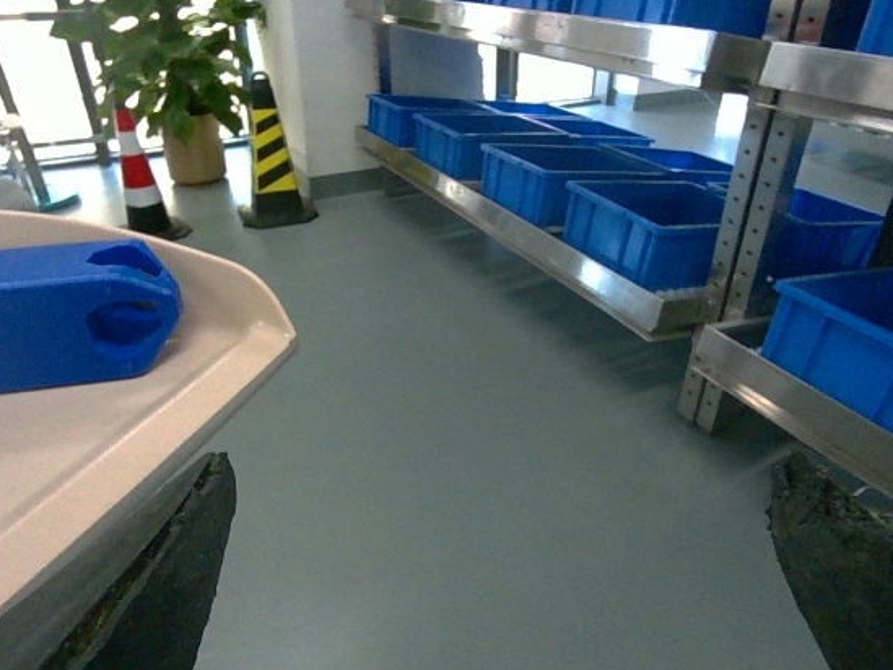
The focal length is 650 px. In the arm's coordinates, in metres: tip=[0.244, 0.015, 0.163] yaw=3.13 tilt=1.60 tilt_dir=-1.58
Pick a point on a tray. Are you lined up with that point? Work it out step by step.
Tray: at (21, 477)
Going straight down, the gripper lands: below the image
Error right in the image ≈ -0.153 m
Error up in the image ≈ 0.089 m
Image right, in the arm's axes = (cos(yaw), sin(yaw)) = (cos(3.13), sin(3.13)) = (-1.000, 0.012)
Image up, in the arm's axes = (-sin(yaw), cos(yaw)) = (-0.012, -1.000)
Move = error right × image right + error up × image up = -0.153 × (-1.000, 0.012) + 0.089 × (-0.012, -1.000) = (0.152, -0.091) m
Target = tip + move = (0.244, 0.015) + (0.152, -0.091) = (0.396, -0.076) m
Length of the move = √(0.152² + (-0.091)²) = 0.177 m
Lined up (within 0.02 m)? 0.177 ≥ 0.02, so no
